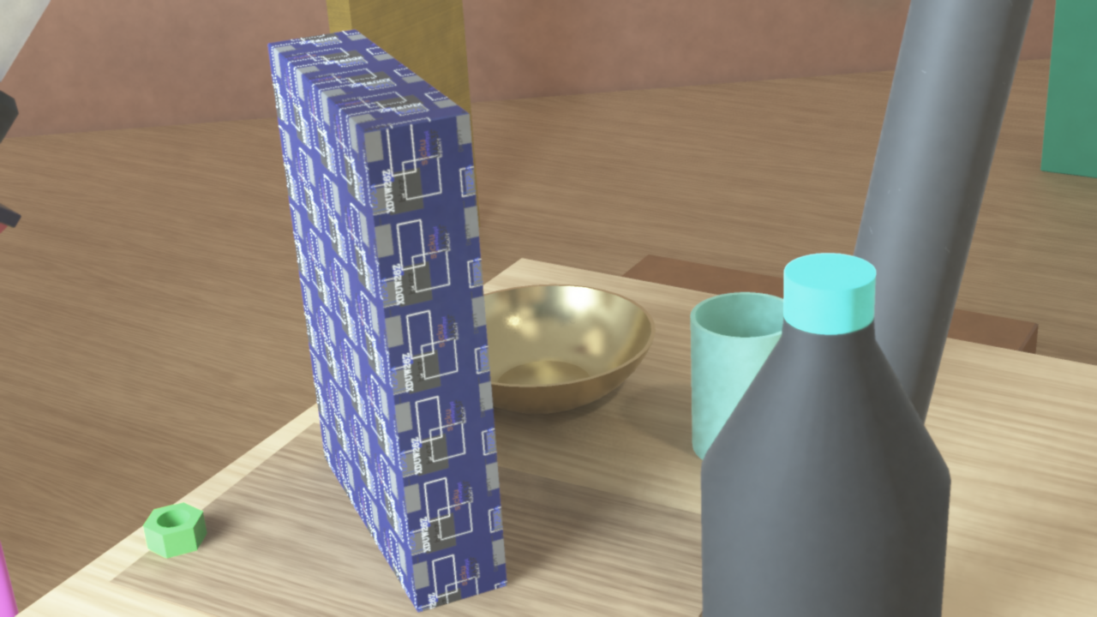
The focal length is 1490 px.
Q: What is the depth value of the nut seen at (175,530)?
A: ~91.2 centimetres.
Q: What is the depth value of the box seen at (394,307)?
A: ~77.1 centimetres.
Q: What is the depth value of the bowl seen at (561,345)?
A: ~113.1 centimetres.
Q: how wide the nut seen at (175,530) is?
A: ~3.6 centimetres.
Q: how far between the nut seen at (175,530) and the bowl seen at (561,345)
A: ~34.1 centimetres.
